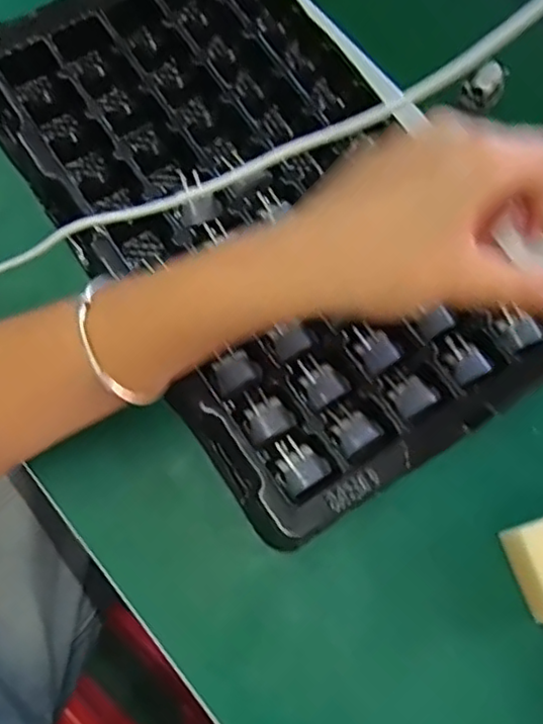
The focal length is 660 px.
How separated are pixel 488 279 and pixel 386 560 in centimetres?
15.9

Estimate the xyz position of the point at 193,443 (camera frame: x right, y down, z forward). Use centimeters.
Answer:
(-4.4, 4.6, 36.3)

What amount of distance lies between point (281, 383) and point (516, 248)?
132mm

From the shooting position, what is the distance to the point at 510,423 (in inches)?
15.13

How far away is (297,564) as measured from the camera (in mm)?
357

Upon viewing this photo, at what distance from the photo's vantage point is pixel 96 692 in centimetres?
65.5

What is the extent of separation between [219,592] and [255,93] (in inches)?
12.41

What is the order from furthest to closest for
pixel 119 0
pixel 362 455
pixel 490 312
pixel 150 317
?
pixel 119 0
pixel 490 312
pixel 362 455
pixel 150 317

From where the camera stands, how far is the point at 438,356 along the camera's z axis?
37.8 centimetres

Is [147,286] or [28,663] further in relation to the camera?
[28,663]

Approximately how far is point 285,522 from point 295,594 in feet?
0.177

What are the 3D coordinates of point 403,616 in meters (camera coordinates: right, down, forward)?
(0.071, 0.137, 0.348)

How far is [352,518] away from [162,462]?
0.362 ft

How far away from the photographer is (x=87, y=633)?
52.8 cm

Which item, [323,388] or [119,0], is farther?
[119,0]

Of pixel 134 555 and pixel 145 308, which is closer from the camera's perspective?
pixel 145 308

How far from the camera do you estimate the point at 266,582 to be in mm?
354

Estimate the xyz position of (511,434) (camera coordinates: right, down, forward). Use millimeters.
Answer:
(134, 42, 382)

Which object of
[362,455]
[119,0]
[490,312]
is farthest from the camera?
[119,0]

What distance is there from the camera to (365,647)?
34.3 centimetres

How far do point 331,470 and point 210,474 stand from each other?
6.7cm

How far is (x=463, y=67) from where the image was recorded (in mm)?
242

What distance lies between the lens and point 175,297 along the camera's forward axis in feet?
0.954
